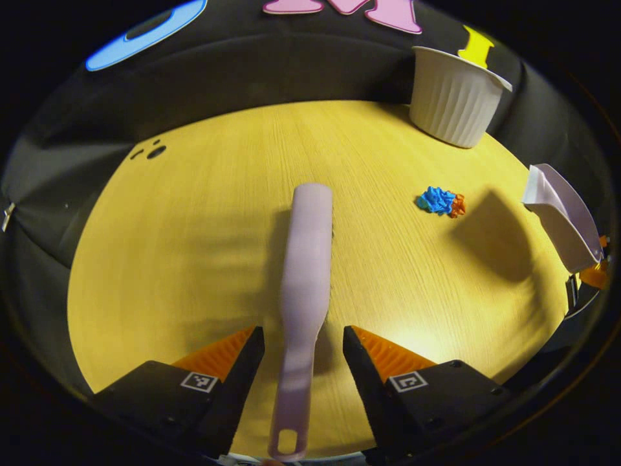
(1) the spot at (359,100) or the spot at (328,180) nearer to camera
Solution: the spot at (328,180)
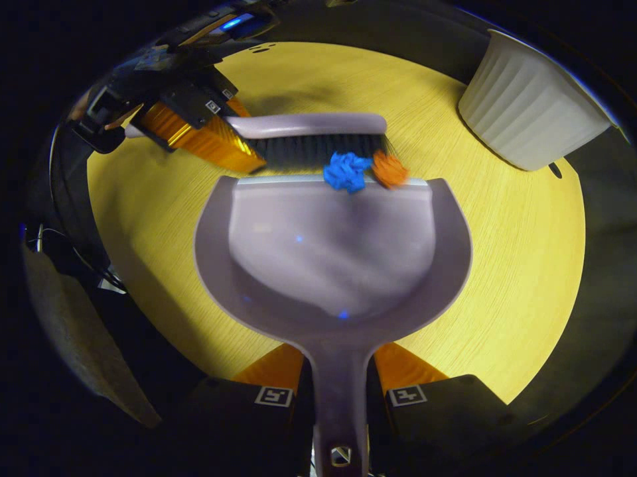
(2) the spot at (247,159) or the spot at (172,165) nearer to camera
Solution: the spot at (247,159)
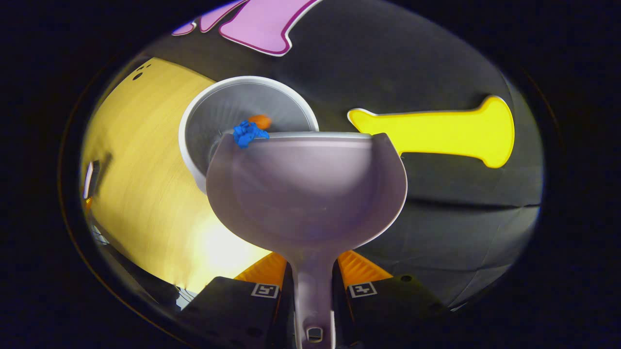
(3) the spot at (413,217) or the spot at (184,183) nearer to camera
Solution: the spot at (184,183)
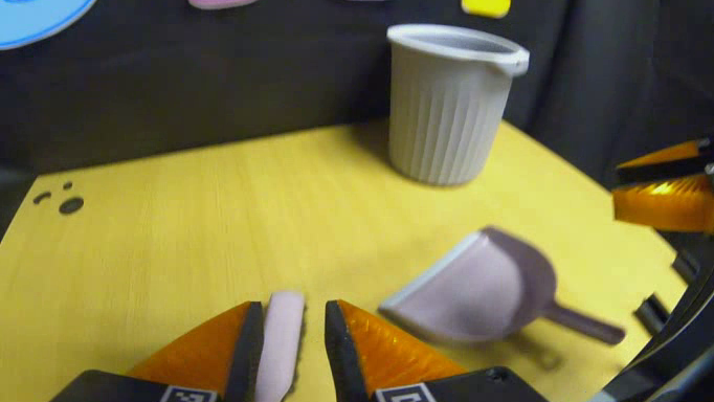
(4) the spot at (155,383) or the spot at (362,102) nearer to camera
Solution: the spot at (155,383)
